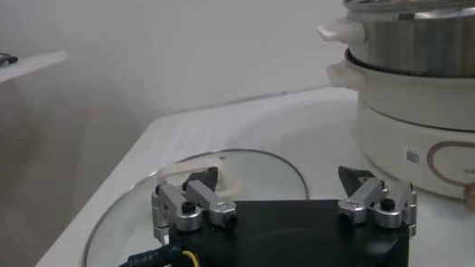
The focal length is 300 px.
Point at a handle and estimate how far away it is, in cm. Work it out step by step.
Pixel: (344, 31)
Endpoints: (318, 31), (364, 31)
Span in the image = 364 − 318 = 46 px
True span ≈ 5.5 cm
Distance = focal length × true span ÷ span in the image = 300 × 5.5 ÷ 46 = 35.9 cm
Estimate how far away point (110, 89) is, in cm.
74.4
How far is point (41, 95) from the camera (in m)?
0.747
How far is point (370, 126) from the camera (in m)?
0.384
